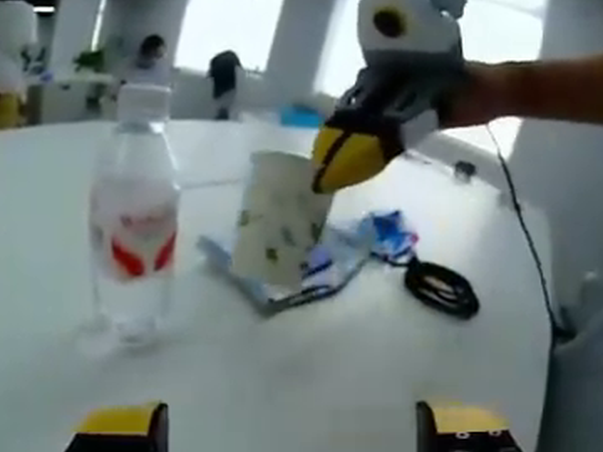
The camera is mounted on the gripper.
Quick one: depth of the paper cup?
21.7 cm.
Looking at this photo, what's the depth of the bottle?
18.6 cm.
Quick check: width of the paper cup?
5.3 cm.
How long is the paper cup at its longest point?
8.3 cm.
How far is it from the bottle near <134, 186> over to the paper cup near <283, 215>?
9.1 cm.
